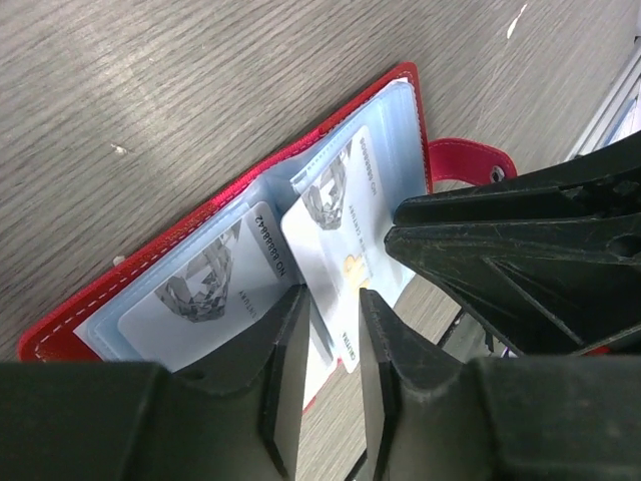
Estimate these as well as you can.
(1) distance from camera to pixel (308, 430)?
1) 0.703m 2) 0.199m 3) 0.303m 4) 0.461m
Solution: 2) 0.199m
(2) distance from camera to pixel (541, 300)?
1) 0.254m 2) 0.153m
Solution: 2) 0.153m
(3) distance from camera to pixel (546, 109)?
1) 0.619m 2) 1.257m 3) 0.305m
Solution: 3) 0.305m
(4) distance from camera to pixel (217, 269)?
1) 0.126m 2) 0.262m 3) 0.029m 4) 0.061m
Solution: 1) 0.126m
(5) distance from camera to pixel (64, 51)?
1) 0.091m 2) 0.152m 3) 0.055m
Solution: 1) 0.091m
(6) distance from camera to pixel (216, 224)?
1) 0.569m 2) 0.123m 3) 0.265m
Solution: 2) 0.123m
